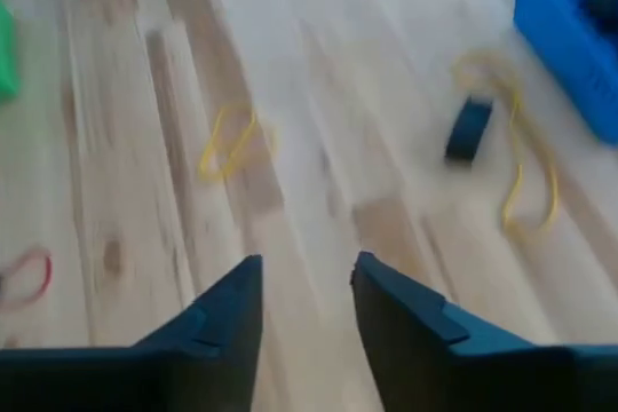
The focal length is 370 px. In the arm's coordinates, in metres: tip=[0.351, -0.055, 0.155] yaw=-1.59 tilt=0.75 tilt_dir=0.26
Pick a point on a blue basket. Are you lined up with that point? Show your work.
Blue basket: pixel (579, 55)
Where the gripper would land, going straight down: (350, 312)
Error right in the picture ~ 0.155 m
Error up in the picture ~ 0.150 m
Picture right, in the arm's axes = (cos(yaw), sin(yaw)) = (cos(-1.59), sin(-1.59)) = (-0.019, -1.000)
Picture up, in the arm's axes = (-sin(yaw), cos(yaw)) = (1.000, -0.019)
Move = error right * picture right + error up * picture up = 0.155 * (-0.019, -1.000) + 0.150 * (1.000, -0.019) = (0.147, -0.158) m
New position = tip + move = (0.351, -0.055) + (0.147, -0.158) = (0.498, -0.213) m
Length of the move = sqrt(0.147**2 + (-0.158)**2) = 0.216 m
Lined up (within 0.02 m)? 0.216 >= 0.02, so no
